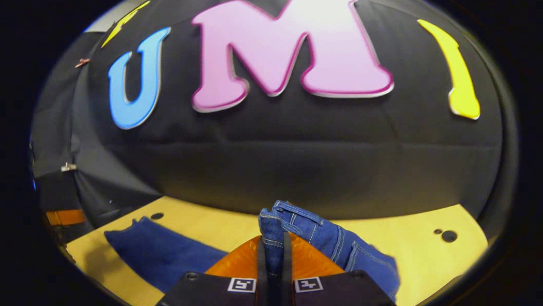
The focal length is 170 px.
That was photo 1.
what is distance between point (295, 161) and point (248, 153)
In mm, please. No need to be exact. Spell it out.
Ninety-six millimetres.
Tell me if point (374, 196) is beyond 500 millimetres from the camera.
No.
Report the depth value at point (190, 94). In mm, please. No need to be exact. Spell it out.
Three hundred three millimetres.
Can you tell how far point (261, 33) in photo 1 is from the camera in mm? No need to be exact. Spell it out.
Two hundred twenty-eight millimetres.
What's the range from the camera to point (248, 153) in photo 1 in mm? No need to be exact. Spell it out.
Three hundred thirty-one millimetres.
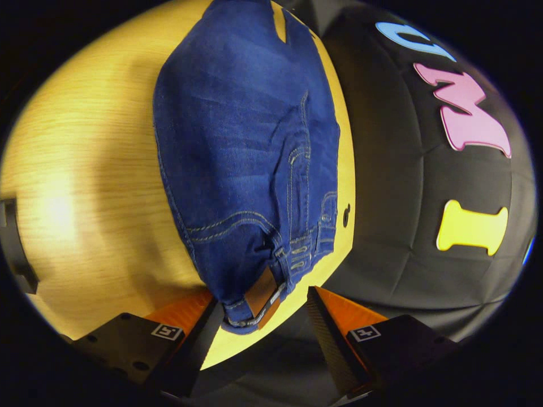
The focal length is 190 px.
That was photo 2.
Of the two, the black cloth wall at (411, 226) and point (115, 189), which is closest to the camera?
Point (115, 189).
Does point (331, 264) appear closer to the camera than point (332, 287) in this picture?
Yes.
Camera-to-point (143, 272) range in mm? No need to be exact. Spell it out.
Eighty-four millimetres.
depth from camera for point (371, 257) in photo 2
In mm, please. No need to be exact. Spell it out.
Five hundred twenty-one millimetres.
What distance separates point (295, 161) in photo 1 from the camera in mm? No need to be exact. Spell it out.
Three hundred fifteen millimetres.
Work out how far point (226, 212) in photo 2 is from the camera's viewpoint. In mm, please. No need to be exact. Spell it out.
One hundred eighteen millimetres.
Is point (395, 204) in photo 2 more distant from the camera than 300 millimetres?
Yes.
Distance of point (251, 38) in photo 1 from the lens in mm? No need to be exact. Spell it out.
Two hundred thirty-four millimetres.
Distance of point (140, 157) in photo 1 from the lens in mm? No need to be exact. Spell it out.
Four hundred twenty-nine millimetres.
